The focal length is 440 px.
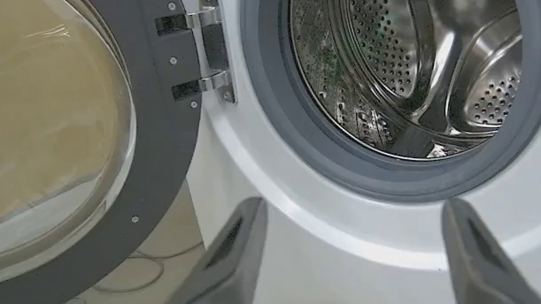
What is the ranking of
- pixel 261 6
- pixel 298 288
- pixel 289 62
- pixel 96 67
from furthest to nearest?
pixel 298 288 > pixel 289 62 > pixel 261 6 > pixel 96 67

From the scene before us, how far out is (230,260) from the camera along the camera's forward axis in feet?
0.296

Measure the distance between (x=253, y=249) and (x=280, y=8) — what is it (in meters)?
0.464

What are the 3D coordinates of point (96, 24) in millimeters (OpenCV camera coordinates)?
(-162, -120, 453)

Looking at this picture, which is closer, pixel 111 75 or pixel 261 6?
pixel 111 75

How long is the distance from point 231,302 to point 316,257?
1.716 ft

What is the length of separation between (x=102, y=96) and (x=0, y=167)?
0.105 m

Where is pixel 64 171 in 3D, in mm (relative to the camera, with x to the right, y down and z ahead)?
(-190, 19, 441)

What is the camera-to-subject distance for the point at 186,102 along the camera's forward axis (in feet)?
1.764

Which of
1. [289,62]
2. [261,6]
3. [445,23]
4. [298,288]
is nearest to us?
[261,6]

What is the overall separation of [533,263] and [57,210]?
0.469 metres

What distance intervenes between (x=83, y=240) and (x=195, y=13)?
0.279 m

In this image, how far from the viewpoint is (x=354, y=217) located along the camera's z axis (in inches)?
21.16

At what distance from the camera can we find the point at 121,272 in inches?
37.48

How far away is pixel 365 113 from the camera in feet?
2.698

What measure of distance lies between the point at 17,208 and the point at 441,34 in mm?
669

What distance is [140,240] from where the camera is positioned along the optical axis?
0.550 metres

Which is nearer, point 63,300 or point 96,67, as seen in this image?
point 96,67

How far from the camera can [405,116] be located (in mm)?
850

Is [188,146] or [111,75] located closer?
[111,75]

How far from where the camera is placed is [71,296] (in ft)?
1.700

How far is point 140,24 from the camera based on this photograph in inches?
19.01

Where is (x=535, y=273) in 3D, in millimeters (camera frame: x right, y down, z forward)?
(267, 123, 394)
